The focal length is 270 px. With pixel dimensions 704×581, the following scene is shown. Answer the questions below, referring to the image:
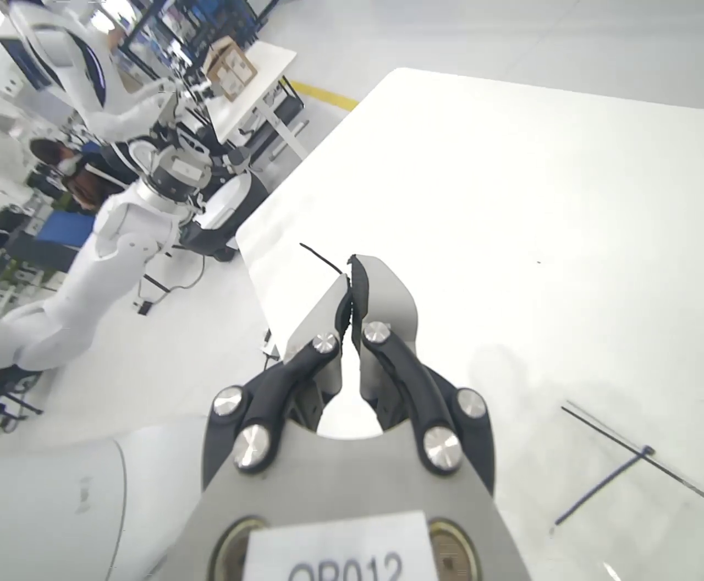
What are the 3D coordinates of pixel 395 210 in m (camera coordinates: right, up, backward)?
(0.067, 0.113, -0.415)

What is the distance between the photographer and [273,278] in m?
0.501

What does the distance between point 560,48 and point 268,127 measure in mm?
2106

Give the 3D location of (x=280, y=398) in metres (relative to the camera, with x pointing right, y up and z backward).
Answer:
(-0.022, -0.035, -0.071)

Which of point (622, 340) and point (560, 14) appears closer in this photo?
point (622, 340)

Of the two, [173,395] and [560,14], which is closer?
[560,14]

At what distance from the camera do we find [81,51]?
1013 mm

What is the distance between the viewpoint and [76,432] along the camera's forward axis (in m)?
2.081

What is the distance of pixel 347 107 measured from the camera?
1.869 m

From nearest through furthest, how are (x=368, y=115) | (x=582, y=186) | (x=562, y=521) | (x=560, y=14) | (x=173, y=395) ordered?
(x=562, y=521) → (x=582, y=186) → (x=368, y=115) → (x=560, y=14) → (x=173, y=395)

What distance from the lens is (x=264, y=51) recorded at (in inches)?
57.90

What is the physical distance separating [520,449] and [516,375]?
2.56 inches

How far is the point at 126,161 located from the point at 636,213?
6.586ft

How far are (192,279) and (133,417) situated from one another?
1104mm

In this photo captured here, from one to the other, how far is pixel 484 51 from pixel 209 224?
1.904 m

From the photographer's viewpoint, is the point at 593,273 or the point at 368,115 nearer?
the point at 593,273

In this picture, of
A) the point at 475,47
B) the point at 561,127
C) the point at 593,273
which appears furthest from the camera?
the point at 475,47

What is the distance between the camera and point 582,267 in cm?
25.8

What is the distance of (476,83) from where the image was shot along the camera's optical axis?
1.441 ft

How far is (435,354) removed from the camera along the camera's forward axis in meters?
0.299

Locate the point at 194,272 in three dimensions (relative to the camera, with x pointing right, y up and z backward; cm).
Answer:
(-142.8, 4.8, -216.6)

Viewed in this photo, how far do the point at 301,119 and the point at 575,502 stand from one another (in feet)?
8.678

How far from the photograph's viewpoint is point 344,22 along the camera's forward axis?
2.416m
